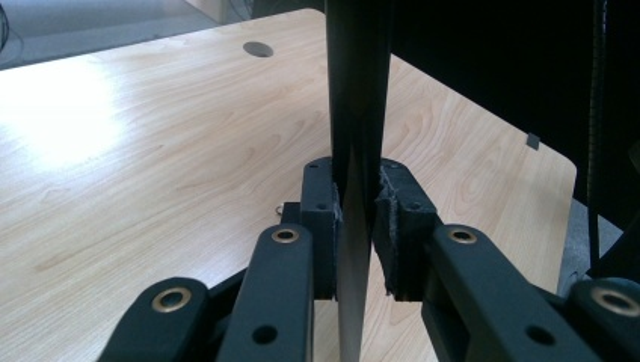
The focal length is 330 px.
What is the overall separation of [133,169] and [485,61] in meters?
0.801

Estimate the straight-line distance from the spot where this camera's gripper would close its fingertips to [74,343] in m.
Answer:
0.223

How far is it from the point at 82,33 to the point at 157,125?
5.174ft

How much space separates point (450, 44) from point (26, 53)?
1581mm

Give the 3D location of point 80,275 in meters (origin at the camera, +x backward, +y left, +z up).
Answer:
(-0.239, 0.176, -0.070)

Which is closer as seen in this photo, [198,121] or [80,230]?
[80,230]

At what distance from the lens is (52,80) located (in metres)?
0.362

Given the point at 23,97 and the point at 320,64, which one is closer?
the point at 23,97

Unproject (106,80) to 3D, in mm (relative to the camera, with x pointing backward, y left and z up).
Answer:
(-385, 253, 119)

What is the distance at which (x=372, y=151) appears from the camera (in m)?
0.088

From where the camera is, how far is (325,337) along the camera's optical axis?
0.839 ft

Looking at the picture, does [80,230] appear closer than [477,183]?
Yes

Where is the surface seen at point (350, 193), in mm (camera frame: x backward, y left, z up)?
(-94, -9, -4)

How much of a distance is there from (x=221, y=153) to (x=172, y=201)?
0.079 meters

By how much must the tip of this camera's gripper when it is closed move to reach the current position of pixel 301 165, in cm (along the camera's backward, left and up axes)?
(-26.4, 3.1, 2.0)

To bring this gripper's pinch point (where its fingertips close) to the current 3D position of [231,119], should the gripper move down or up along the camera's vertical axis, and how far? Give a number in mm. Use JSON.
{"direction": "up", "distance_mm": 76}

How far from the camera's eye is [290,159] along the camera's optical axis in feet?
1.241

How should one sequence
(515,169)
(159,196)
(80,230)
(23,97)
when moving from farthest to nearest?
(515,169), (23,97), (159,196), (80,230)

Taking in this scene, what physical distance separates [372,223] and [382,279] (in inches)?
8.73

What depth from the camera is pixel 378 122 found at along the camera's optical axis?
0.084m

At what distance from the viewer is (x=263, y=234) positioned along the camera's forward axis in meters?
0.076

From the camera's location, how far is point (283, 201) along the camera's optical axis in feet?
1.097

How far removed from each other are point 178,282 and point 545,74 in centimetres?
90.1

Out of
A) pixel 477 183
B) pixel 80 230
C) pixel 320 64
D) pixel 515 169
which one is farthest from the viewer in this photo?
pixel 320 64

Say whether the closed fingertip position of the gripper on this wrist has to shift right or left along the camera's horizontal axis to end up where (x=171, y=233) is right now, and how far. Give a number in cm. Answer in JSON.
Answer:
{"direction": "left", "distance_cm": 13.7}

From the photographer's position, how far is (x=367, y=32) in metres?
0.073

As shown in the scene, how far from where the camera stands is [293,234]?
0.076 meters
